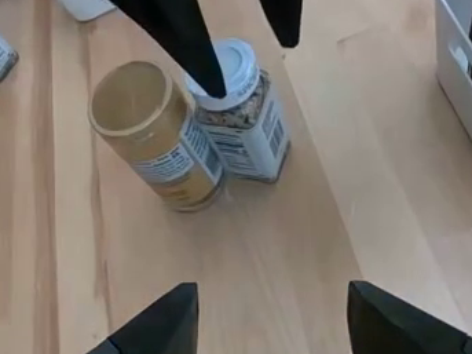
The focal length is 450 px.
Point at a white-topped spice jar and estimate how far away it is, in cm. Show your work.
Location: (238, 117)
Edge pixels: (209, 134), (275, 92)
Apparent size = √((275 − 209)² + (134 − 92)²) = 78 px
Actual size ≈ 5.2 cm
Distance from the camera = focal length × actual size ÷ apparent size = 450 × 5.2 ÷ 78 = 30.0 cm
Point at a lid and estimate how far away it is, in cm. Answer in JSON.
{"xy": [236, 55], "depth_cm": 26.4}
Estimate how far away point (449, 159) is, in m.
0.309
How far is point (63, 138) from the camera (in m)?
0.437
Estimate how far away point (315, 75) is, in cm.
37.3
